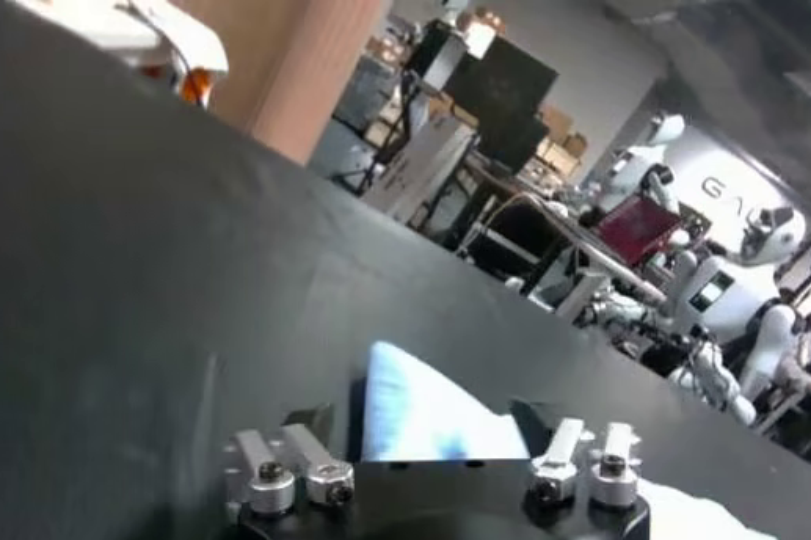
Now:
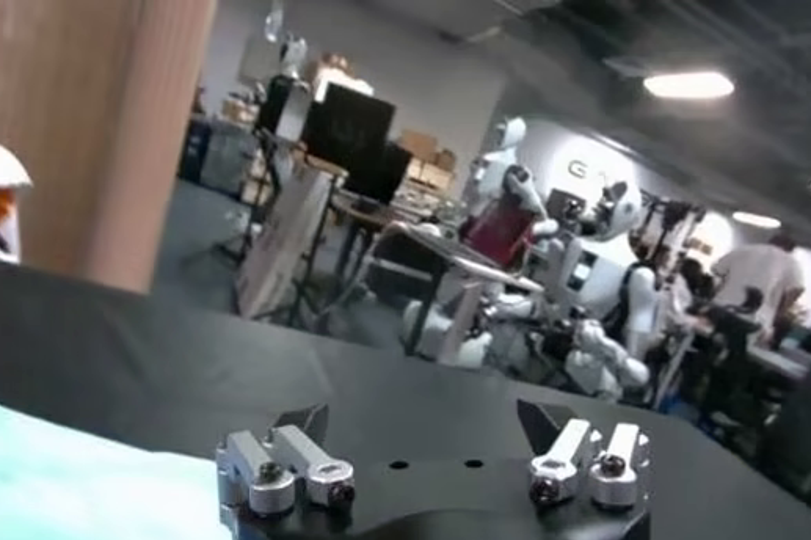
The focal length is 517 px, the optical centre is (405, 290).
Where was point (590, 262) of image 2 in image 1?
[723, 285]
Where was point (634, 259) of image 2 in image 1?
[775, 295]
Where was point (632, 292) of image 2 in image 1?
[764, 328]
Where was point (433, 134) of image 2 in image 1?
[571, 115]
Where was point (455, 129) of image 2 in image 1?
[596, 114]
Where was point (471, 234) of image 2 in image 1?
[601, 224]
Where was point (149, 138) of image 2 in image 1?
[325, 54]
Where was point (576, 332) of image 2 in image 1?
[693, 351]
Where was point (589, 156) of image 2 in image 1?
[729, 176]
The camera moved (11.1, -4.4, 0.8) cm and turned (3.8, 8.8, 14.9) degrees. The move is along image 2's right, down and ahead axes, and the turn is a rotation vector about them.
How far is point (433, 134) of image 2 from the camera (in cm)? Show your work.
Match in image 1: (571, 115)
Lens distortion: small
Without the rotation = (571, 115) rotated by (-3.8, -8.8, -14.9) degrees = (442, 132)
Shift in x = 442 - 433 = 9 px, too small to triangulate
Depth ≈ 632.4 cm
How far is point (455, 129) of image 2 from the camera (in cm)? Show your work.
Match in image 1: (596, 114)
Lens distortion: small
Without the rotation = (596, 114) rotated by (-3.8, -8.8, -14.9) degrees = (464, 126)
Shift in x = 464 - 455 = 9 px, too small to triangulate
Depth ≈ 629.8 cm
